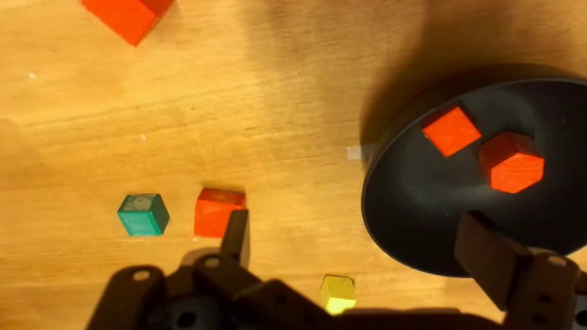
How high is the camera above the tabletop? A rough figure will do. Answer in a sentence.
The lens's height over the tabletop is 26 centimeters.

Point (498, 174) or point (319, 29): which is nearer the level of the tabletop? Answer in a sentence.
Of point (498, 174) and point (319, 29), point (319, 29) is lower.

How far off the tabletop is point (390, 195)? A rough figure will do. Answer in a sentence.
Measured up from the tabletop, point (390, 195) is at 3 centimeters.

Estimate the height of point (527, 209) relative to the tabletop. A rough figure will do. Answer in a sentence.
Relative to the tabletop, the height of point (527, 209) is 3 centimeters.

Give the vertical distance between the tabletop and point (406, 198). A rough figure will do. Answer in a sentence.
Measured up from the tabletop, point (406, 198) is at 2 centimeters.

